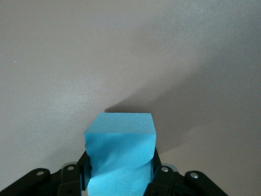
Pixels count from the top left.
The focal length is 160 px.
Of the two, the light blue block at 121,153 and the spot at 221,163, the farther is the spot at 221,163.
The depth at the spot at 170,169 is 0.115 meters.
The extra depth of the spot at 69,146 over the spot at 154,181 is 0.107 meters.
The photo places the spot at 222,142 at a depth of 0.188 meters.
The photo places the spot at 124,23 at a depth of 0.168 meters.
As the crow flies, the light blue block at 121,153 to the spot at 221,163 is 0.139 meters.
The distance from the spot at 154,181 to the spot at 222,142 is 0.132 meters.
The spot at 203,91 is at a depth of 0.177 meters.
